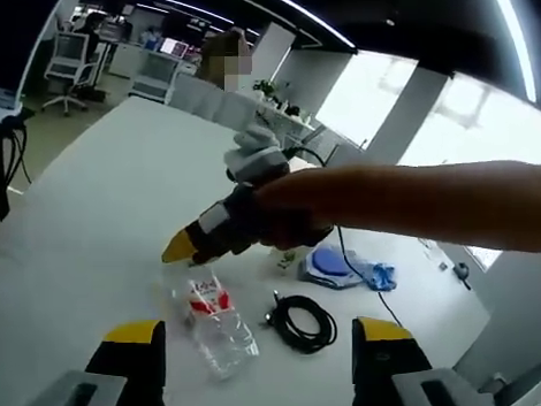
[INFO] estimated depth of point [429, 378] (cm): 5.1
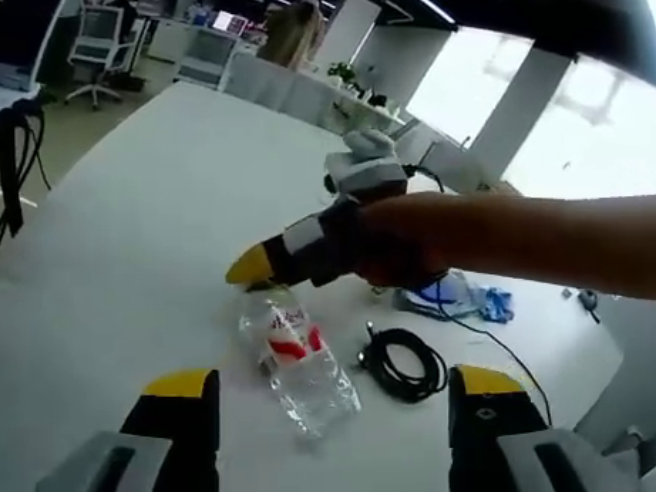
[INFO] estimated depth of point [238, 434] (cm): 19.7
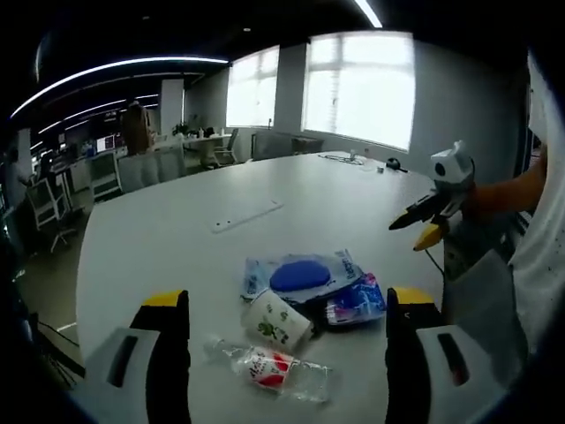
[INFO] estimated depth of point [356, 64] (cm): 191.4
